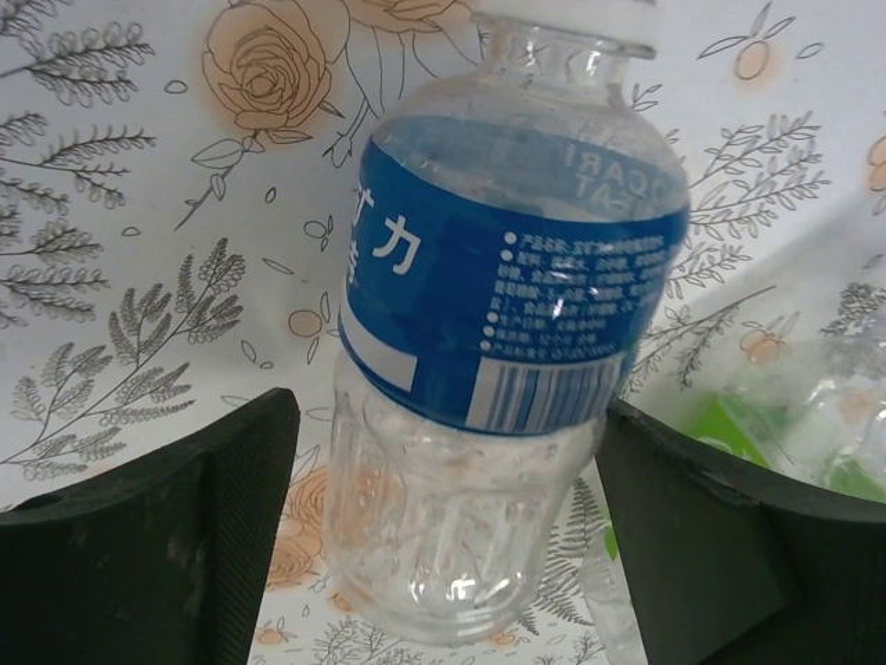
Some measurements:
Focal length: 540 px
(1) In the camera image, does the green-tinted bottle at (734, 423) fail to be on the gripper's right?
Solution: No.
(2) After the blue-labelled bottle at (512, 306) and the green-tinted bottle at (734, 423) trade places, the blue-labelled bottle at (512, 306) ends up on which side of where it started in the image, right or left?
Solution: Right.
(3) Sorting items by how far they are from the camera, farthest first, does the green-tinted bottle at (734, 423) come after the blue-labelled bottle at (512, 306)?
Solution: No.
